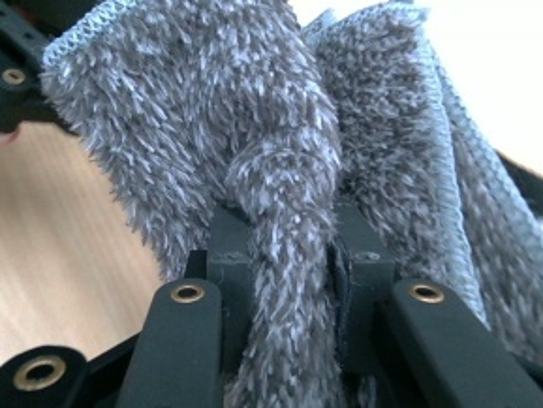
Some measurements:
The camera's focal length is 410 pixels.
At what distance from the camera does the grey fuzzy cloth located at (247,121) appear? Answer in a sentence. -> The camera is 9.5cm from the grey fuzzy cloth located at (247,121).
How far into the scene is the spot at pixel (162,185), counting from the camera? Tell me briefly. -> 9.7cm.
I'd like to know the distance between the grey fuzzy cloth located at (247,121) and the spot at pixel (279,397). Answer in a sentence. -> I'd say 5.9cm.
How far do you reckon the spot at pixel (162,185) is from the spot at pixel (474,333)? Answer in a sentence. -> I'd say 7.0cm.
How far away from the viewer does the spot at pixel (94,365) sit? Answer in a sentence. -> I'd say 6.3cm.
What is the depth value of the spot at pixel (474,333)? Answer in a sentence. -> It's about 6.3cm away.
What's the camera's distance to the spot at pixel (357,267)? Answer in a sentence. -> That's 7.6cm.
